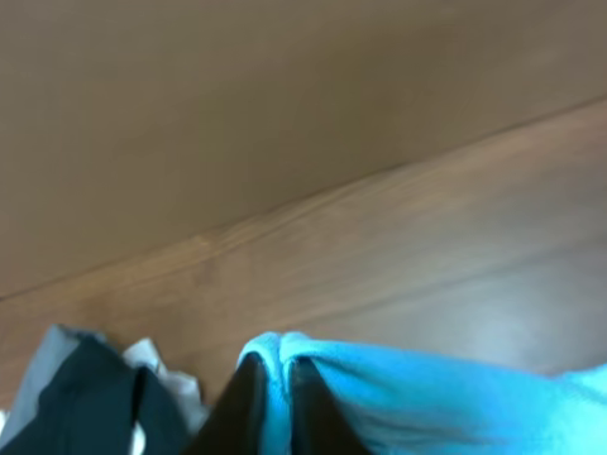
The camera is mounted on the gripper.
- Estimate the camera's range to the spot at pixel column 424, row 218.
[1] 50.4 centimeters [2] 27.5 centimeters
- 1
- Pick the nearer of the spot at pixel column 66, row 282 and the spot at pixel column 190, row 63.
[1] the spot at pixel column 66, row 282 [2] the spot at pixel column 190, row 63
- 2
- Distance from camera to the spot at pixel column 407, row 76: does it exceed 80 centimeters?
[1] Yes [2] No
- 2
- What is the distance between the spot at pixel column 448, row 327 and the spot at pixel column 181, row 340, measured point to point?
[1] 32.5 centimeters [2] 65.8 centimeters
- 1
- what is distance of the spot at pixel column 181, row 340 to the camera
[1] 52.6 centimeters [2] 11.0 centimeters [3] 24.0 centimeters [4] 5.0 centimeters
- 1
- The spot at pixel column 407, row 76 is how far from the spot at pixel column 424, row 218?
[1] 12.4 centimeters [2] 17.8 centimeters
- 2
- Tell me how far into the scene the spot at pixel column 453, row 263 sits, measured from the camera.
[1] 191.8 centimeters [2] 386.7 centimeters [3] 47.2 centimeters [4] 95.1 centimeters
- 3
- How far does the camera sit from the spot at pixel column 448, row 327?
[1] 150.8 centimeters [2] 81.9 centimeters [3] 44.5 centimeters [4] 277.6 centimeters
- 3
